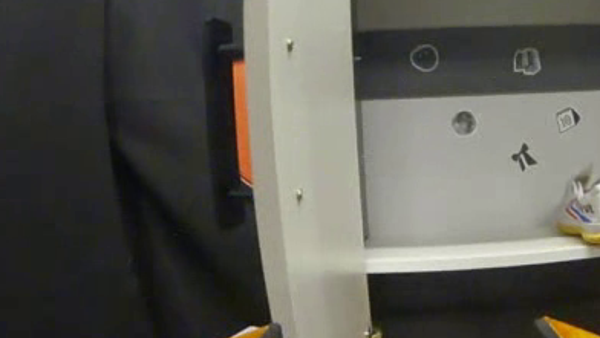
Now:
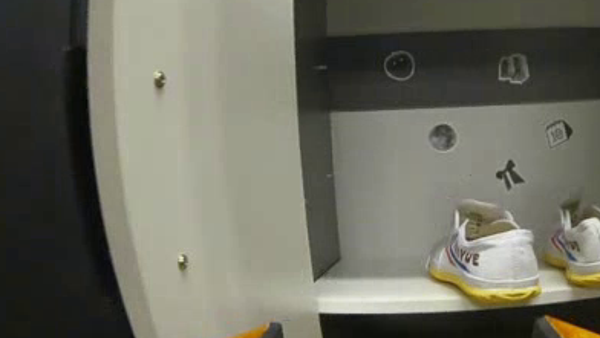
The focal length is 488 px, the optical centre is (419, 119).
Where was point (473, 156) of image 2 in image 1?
[491, 140]
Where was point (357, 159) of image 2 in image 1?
[386, 143]
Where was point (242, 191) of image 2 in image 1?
[327, 148]
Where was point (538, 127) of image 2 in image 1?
[548, 114]
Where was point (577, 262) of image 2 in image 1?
[591, 222]
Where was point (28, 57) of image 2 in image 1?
[63, 50]
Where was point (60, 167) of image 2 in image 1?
[92, 156]
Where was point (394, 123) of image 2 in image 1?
[420, 110]
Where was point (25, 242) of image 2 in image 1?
[57, 228]
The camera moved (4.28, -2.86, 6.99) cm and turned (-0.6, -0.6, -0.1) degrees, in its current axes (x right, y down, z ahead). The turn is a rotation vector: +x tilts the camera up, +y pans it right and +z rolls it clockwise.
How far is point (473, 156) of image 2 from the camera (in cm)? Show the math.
In image 1: (491, 140)
Lens distortion: small
Corrected for the turn = (491, 140) rotated by (0.6, 0.6, 0.1) degrees = (496, 135)
Shift in x = 496 - 473 = 23 px
Pixels from centre = 496 - 419 = 77 px
Depth = (focal length × move right - pixels from centre × move ahead) / shift = (488 × 4.28 - 77 × 6.99) / 23 = (2088.64 - 538.23) / 23 = 1550.41 / 23 = 67.4 cm
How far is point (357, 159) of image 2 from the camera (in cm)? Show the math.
In image 1: (386, 143)
Lens distortion: small
Corrected for the turn = (386, 143) rotated by (0.6, 0.6, 0.1) degrees = (391, 138)
Shift in x = 391 - 357 = 34 px
Pixels from centre = 391 - 419 = -28 px
Depth = (focal length × move right - pixels from centre × move ahead) / shift = (488 × 4.28 - (-28) × 6.99) / 34 = (2088.64 - (-195.72)) / 34 = 2284.36 / 34 = 67.2 cm
